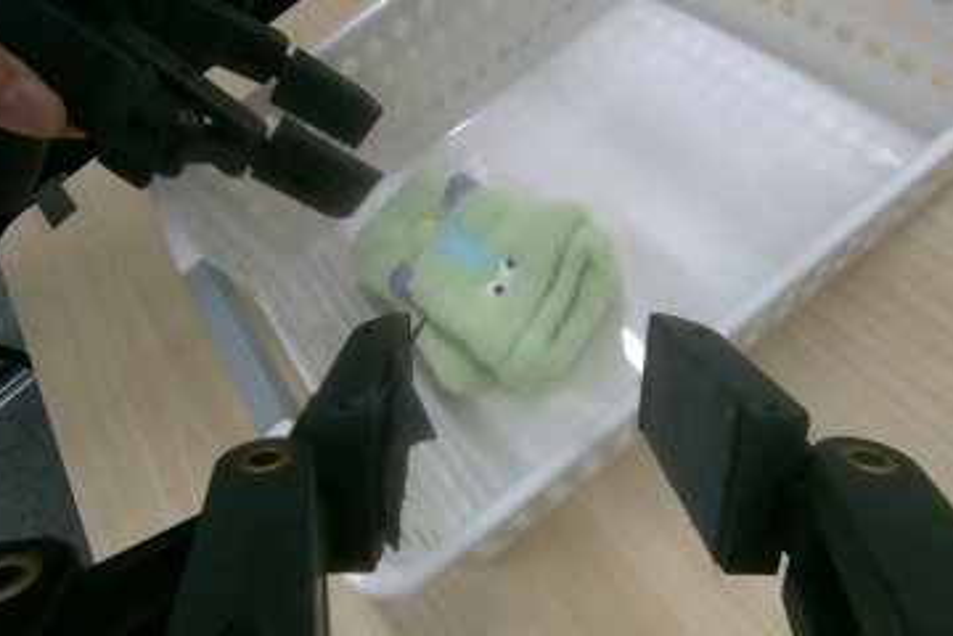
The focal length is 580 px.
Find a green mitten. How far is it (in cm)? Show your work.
Pixel: (493, 261)
Endpoints: (427, 318), (579, 207)
Apparent size = sqrt((579 - 427)**2 + (318 - 207)**2) = 188 px
Real size ~ 7.2 cm
Depth = focal length * real size / apparent size = 580 * 7.2 / 188 = 22.2 cm
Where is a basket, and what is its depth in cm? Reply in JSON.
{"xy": [755, 125], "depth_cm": 26.9}
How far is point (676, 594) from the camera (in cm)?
20.0
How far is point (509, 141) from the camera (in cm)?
30.7
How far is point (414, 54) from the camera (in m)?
0.279
